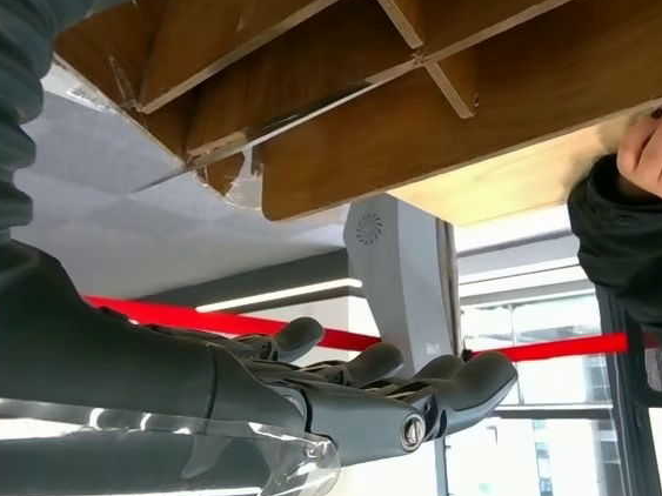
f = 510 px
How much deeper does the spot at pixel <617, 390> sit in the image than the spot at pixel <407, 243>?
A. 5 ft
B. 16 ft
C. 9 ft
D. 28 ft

A. 5 ft

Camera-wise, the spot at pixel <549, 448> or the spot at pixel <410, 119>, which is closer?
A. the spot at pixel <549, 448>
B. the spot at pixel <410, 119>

B. the spot at pixel <410, 119>

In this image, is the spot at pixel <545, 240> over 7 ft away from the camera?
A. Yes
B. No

A. Yes

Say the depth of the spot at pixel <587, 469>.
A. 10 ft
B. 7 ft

A. 10 ft

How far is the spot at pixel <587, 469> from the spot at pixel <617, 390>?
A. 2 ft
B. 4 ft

A. 2 ft

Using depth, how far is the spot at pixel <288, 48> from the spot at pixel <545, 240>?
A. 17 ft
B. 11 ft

B. 11 ft

